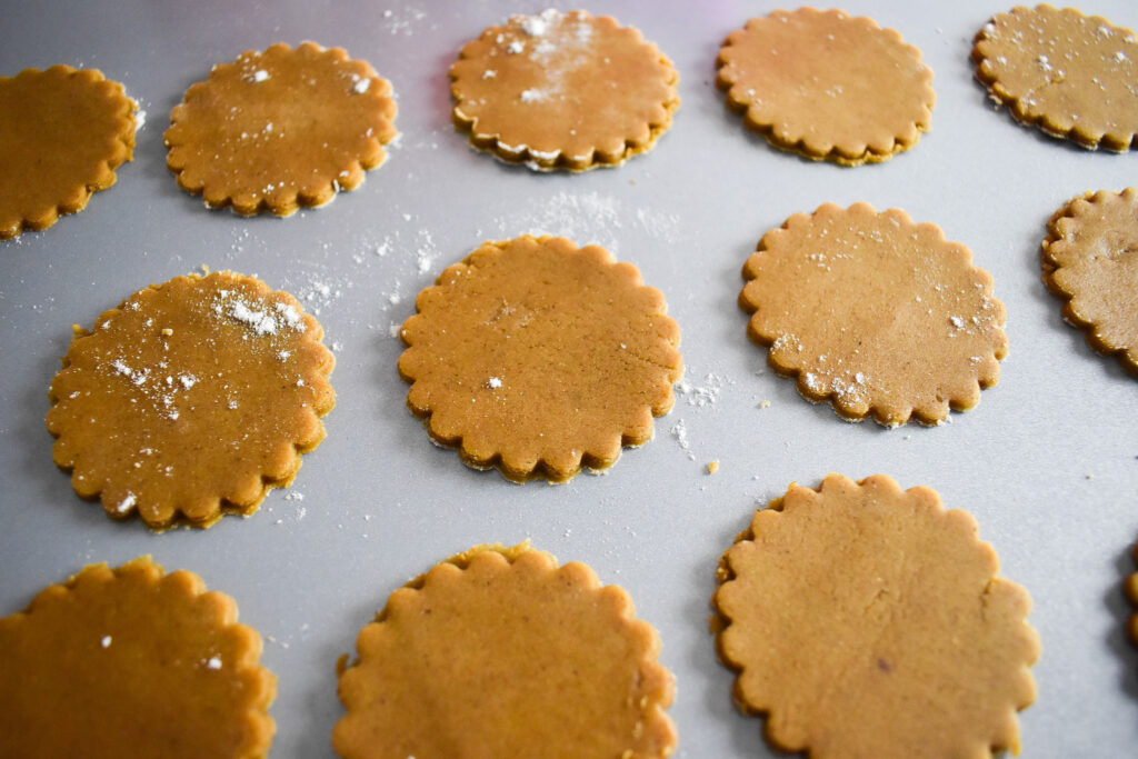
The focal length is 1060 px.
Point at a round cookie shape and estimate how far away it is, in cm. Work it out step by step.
Pixel: (190, 399)
Endpoints: (56, 463), (322, 333)
Apparent span = √((322 − 56)² + (463 − 333)²) = 296 px
Physical span ≈ 6.3 cm
Distance from the camera = focal length × physical span / apparent span = 1060 × 6.3 / 296 = 22.6 cm
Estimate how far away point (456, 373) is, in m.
0.229
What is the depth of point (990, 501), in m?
0.222
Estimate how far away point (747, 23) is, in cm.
29.3
